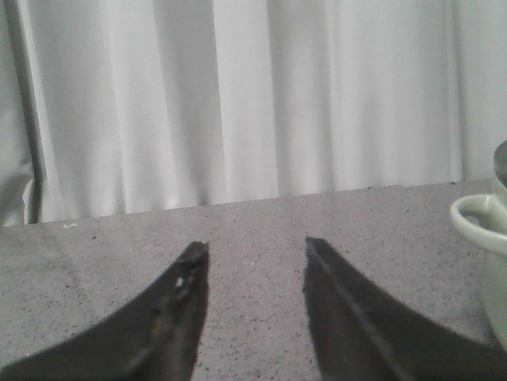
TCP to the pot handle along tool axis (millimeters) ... 147
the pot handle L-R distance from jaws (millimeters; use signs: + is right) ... 156
